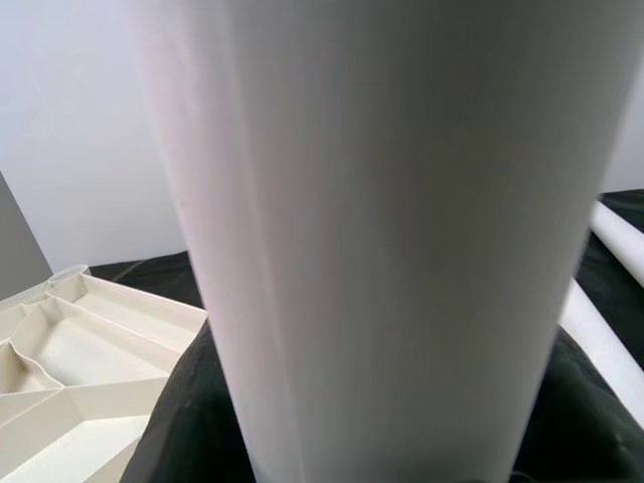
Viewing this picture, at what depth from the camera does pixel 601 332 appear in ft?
1.028

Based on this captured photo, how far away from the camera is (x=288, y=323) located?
5.2 cm

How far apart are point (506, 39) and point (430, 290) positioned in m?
0.028

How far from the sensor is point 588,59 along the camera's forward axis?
0.133 feet

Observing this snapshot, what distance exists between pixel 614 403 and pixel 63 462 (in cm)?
31.4

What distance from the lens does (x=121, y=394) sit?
297 millimetres

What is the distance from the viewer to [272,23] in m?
0.038

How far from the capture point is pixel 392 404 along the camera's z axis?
0.058 meters

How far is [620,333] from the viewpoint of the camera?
0.311 m

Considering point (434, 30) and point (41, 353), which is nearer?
point (434, 30)

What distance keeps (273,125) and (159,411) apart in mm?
48

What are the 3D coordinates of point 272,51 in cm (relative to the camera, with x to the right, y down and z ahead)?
(-0.5, -1.8, 3.9)

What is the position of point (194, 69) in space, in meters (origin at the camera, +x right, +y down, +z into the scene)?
(-0.013, -0.017, 0.042)

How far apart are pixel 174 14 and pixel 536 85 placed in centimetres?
3.7

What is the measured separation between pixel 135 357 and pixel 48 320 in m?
0.169

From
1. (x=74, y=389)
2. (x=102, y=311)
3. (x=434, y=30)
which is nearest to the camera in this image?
(x=434, y=30)

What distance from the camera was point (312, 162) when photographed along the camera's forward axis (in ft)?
0.140

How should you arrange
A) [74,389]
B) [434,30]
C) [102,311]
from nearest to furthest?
[434,30] → [74,389] → [102,311]

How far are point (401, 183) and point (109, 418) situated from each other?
0.334m

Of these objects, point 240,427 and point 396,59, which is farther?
point 240,427

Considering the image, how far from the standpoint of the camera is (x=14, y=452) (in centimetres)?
27.4

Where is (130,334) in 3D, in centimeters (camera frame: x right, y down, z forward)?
(-17.8, 9.0, 37.3)
